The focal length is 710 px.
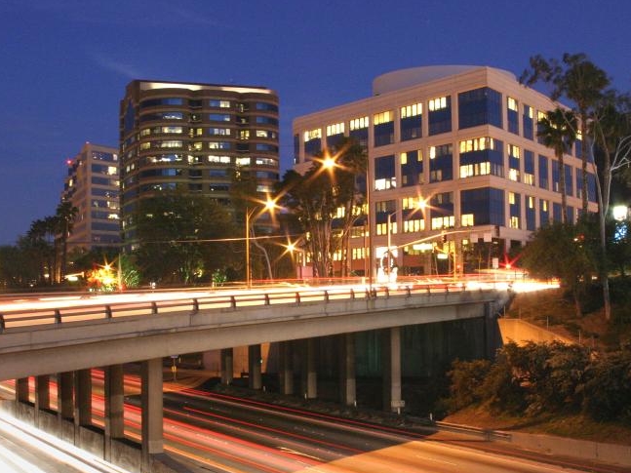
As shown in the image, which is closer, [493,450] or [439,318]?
[493,450]

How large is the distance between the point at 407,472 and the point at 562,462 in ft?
22.1

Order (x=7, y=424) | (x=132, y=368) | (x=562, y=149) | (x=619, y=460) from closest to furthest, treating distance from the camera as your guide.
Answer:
(x=619, y=460) → (x=7, y=424) → (x=562, y=149) → (x=132, y=368)

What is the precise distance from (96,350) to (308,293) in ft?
45.9

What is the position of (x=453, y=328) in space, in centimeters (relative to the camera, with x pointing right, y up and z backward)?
(1020, -677, -5196)

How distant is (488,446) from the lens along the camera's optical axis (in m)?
32.8

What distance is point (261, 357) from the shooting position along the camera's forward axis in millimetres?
60966

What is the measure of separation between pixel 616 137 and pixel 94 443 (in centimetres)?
4168

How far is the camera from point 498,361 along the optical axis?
4344 cm

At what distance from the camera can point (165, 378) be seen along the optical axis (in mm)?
61709

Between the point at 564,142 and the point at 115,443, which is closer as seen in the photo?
the point at 115,443

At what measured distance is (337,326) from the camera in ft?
130

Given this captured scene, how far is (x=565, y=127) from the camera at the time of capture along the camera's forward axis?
5833cm

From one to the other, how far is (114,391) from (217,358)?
33.3 metres

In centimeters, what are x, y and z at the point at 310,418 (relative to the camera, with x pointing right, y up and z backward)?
(-29, -1081, -4168)

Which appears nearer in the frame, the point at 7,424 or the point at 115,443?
the point at 115,443

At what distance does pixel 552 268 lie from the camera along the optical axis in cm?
5109

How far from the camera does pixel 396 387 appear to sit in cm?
4538

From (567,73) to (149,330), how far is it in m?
37.6

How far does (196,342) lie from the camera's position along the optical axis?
1216 inches

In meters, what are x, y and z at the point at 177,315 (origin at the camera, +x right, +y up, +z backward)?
(-5.67, -3.25, -29.02)

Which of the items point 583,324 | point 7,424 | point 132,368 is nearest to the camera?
point 7,424

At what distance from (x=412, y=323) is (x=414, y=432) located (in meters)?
10.0
